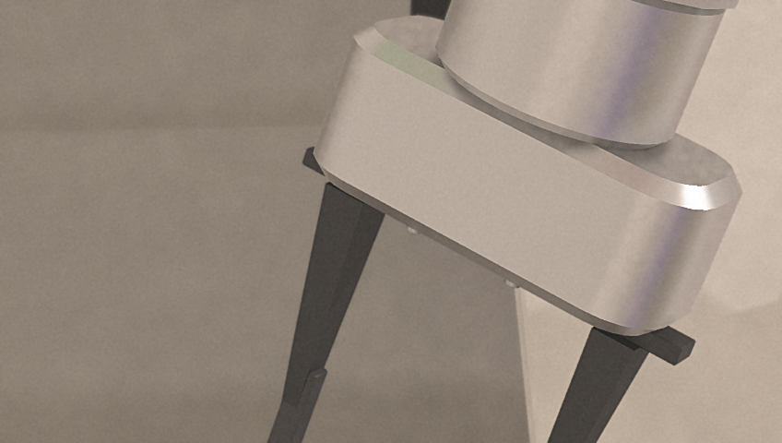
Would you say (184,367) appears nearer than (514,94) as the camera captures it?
No

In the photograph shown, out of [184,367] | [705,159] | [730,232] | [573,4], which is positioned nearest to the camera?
[573,4]

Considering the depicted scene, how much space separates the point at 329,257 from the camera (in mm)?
625

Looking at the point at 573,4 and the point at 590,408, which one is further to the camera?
the point at 590,408

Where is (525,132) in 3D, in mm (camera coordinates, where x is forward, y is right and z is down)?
(564, 37, -25)

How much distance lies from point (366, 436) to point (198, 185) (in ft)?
1.111

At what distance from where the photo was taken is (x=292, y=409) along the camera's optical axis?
0.645m

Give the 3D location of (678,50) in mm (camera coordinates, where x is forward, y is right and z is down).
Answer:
(554, 78, -46)

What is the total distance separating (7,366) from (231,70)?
0.419 m

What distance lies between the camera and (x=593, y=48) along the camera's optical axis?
1.791ft

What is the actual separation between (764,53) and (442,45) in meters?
0.601

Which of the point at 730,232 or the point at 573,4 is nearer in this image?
the point at 573,4

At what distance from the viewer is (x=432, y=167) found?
580mm

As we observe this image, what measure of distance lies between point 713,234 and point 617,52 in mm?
63

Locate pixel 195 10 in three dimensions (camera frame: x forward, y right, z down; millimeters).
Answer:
(2182, -209, -225)

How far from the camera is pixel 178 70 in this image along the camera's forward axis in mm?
2128

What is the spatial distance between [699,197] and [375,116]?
96 mm

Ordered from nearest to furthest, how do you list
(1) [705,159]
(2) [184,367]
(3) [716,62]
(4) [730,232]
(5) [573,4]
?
1. (5) [573,4]
2. (1) [705,159]
3. (4) [730,232]
4. (3) [716,62]
5. (2) [184,367]

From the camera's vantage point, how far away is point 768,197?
1.078 m

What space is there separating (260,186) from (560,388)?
1.057 meters

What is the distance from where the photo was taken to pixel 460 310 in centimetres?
193.8

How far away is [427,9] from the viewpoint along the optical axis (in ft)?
6.417

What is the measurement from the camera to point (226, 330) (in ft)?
6.306
